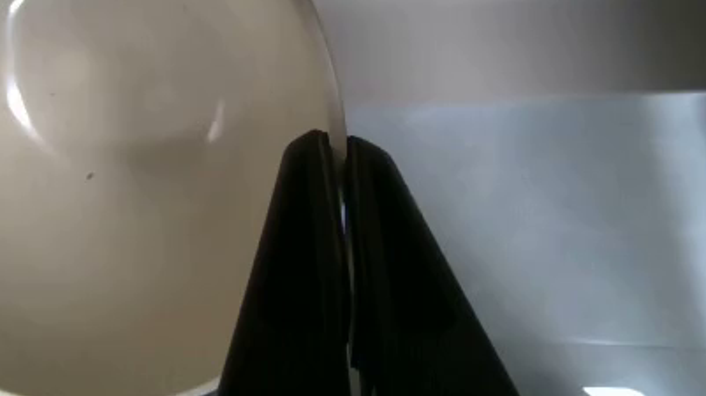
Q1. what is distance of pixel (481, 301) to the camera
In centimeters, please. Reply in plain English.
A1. Pixel (481, 301) sits 67.2cm from the camera.

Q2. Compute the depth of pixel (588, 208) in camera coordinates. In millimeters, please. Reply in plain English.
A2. The range from the camera to pixel (588, 208) is 654mm.

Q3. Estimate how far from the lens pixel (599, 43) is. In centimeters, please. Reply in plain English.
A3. From the lens, pixel (599, 43) is about 53.9cm away.

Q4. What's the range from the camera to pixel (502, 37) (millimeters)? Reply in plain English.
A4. Pixel (502, 37) is at a depth of 550mm.

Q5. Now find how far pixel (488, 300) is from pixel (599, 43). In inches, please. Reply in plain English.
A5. The estimated distance from pixel (488, 300) to pixel (599, 43) is 11.6in.

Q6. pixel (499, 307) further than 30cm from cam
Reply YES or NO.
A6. YES

